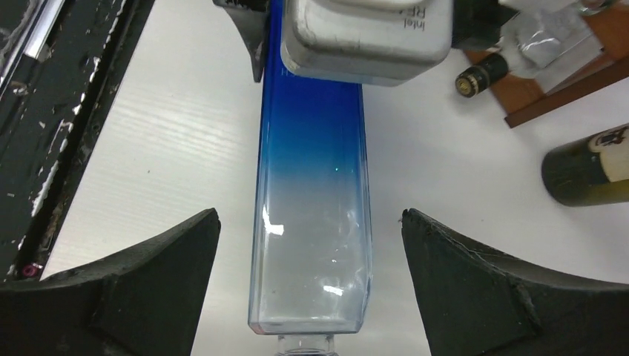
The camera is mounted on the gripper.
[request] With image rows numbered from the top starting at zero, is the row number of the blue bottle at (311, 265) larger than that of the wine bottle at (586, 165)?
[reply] Yes.
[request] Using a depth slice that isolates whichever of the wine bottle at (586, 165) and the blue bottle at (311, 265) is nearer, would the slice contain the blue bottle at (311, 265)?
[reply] Yes.
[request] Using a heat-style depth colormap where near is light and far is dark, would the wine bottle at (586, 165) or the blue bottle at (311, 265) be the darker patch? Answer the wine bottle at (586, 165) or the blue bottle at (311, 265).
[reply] The wine bottle.
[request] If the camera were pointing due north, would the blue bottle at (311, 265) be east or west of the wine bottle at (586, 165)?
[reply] West.
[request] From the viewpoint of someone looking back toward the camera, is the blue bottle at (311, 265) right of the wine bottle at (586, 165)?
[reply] Yes.
